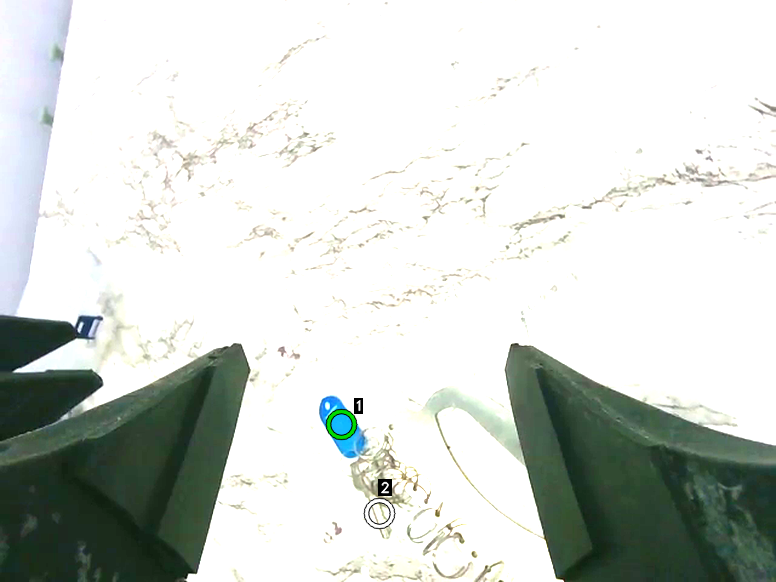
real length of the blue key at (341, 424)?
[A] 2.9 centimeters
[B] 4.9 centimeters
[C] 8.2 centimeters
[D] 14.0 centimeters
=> B
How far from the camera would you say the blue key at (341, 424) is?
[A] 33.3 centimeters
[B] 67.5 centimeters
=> A
